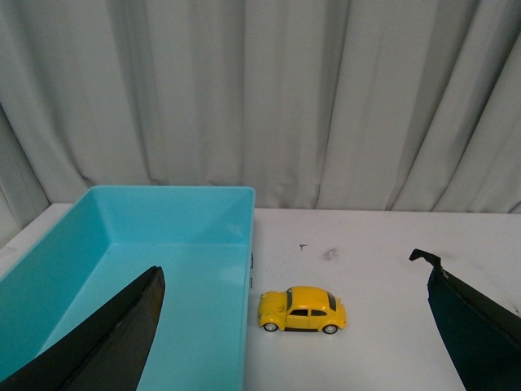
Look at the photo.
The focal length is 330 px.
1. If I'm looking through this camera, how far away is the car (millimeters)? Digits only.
363
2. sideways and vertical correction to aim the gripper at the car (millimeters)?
right by 40 / down by 218
